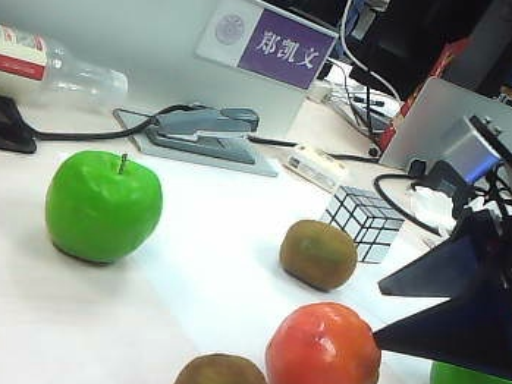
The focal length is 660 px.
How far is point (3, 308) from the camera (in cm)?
40.5
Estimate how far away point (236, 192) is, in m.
0.711
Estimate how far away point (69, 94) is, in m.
0.685
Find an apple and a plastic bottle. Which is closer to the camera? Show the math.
Apple: at (103, 198), depth ≈ 45.4 cm
Plastic bottle: at (22, 66), depth ≈ 61.5 cm
Compare the depths: 45.4 < 61.5
Answer: apple
